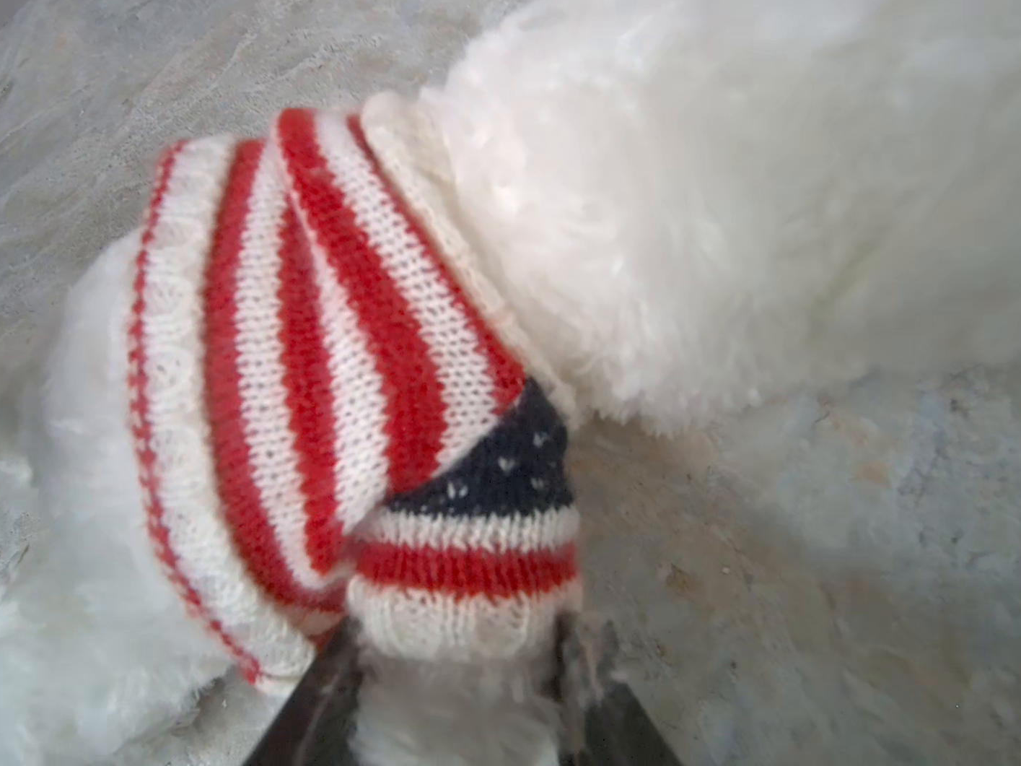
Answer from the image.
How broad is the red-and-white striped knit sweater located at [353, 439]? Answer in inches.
2.7 in
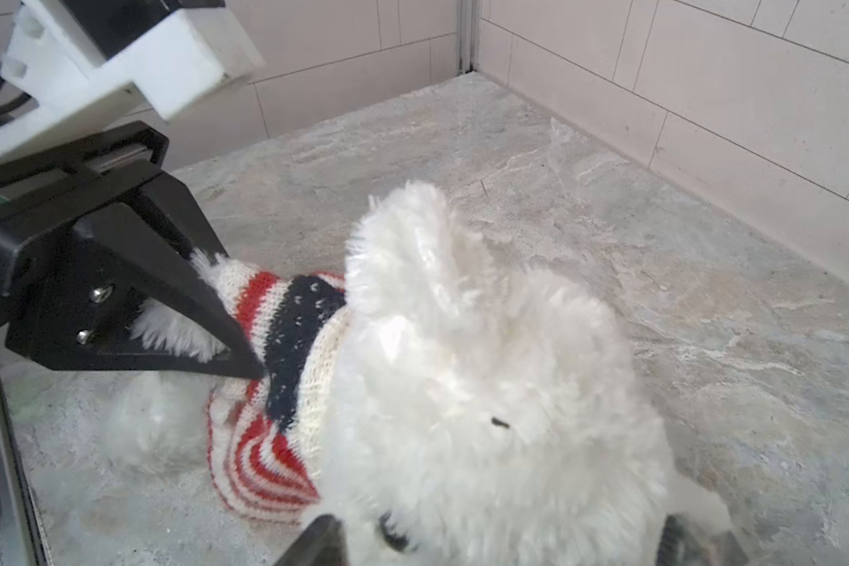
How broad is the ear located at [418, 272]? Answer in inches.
1.7 in
